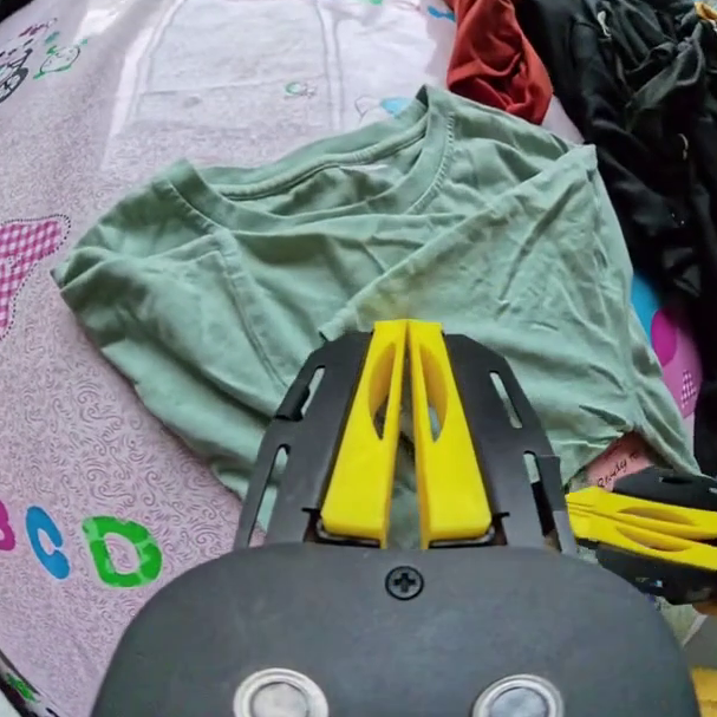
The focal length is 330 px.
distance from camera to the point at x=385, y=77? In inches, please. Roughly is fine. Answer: Somewhere near 9 inches.
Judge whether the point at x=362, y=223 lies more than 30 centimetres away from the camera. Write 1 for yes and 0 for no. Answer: 0
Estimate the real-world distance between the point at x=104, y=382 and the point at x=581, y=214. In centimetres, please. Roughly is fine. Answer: I'd say 35 centimetres.
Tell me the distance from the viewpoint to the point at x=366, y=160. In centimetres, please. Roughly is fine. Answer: Maybe 20 centimetres.
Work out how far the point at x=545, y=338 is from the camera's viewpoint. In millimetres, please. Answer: Its depth is about 201 millimetres.
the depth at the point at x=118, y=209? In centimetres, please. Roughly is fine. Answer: Depth: 15 centimetres.
